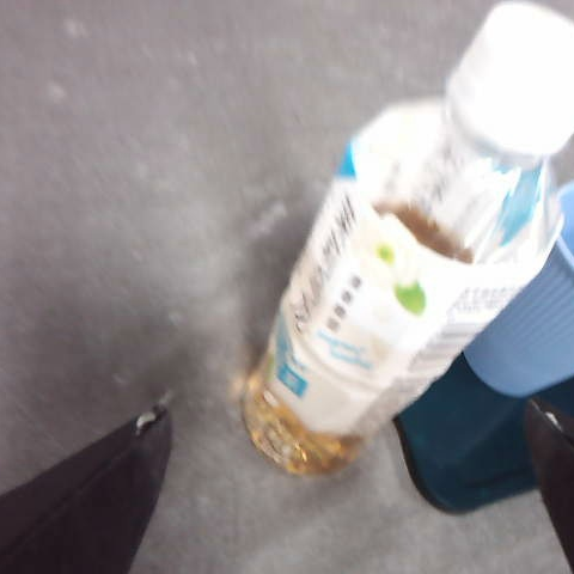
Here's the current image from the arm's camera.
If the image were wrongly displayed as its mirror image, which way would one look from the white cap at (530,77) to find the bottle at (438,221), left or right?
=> right
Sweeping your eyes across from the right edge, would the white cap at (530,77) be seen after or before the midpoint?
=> before
